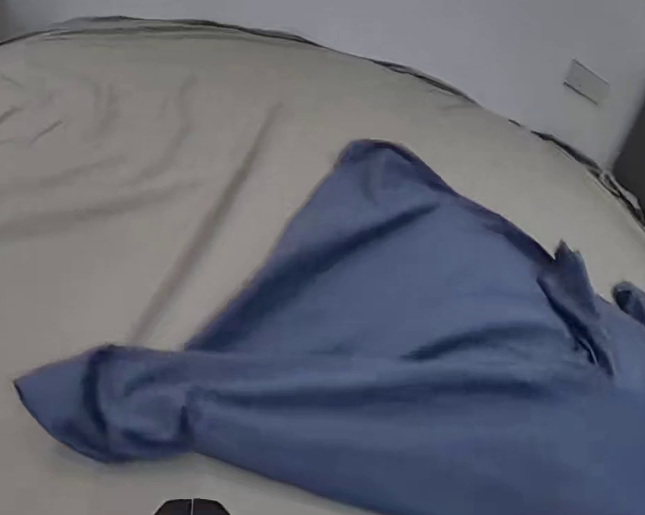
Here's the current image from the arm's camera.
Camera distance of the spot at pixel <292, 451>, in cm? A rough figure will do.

about 19 cm

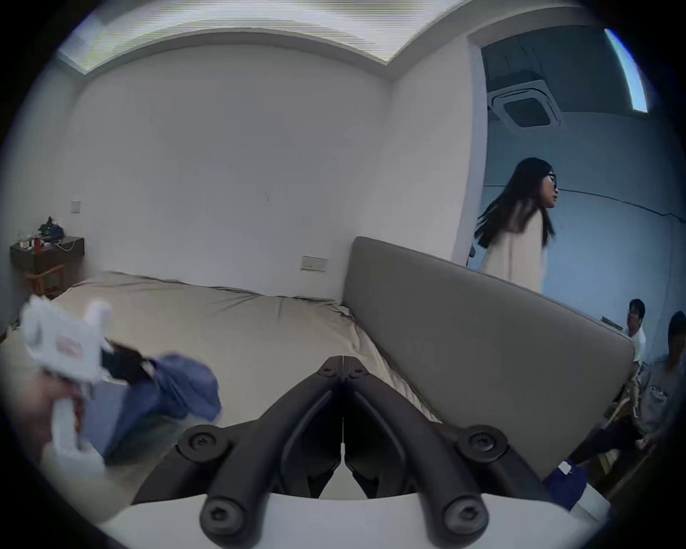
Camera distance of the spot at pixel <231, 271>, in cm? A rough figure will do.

about 122 cm

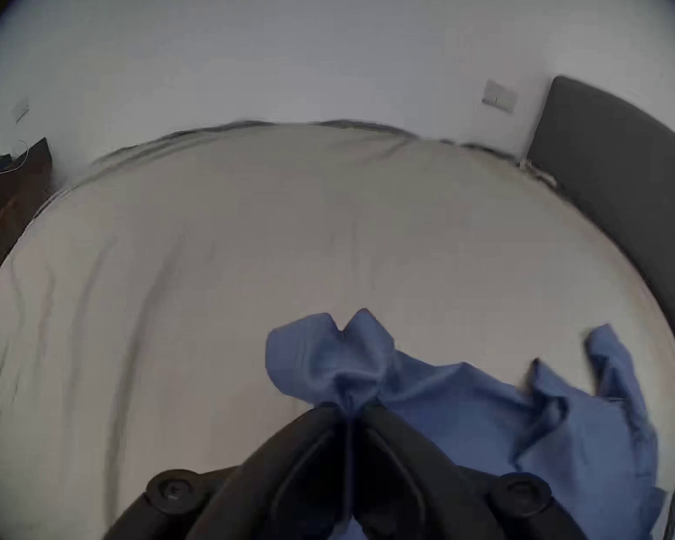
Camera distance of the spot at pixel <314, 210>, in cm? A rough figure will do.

about 39 cm

